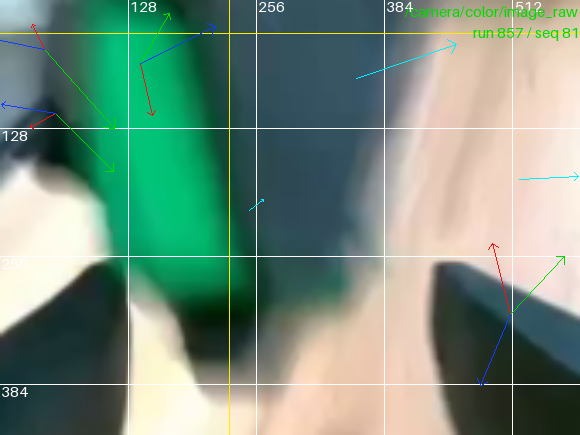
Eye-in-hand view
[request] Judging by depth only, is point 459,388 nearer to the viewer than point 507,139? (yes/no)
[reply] Yes.
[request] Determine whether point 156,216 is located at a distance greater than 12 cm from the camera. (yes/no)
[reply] No.
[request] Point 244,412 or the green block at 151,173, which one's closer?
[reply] The green block at 151,173.
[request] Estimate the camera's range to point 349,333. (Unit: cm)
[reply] 27.7 cm.
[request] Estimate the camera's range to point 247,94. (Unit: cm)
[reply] 9.1 cm.
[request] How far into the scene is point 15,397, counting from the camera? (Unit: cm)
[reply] 6.7 cm.
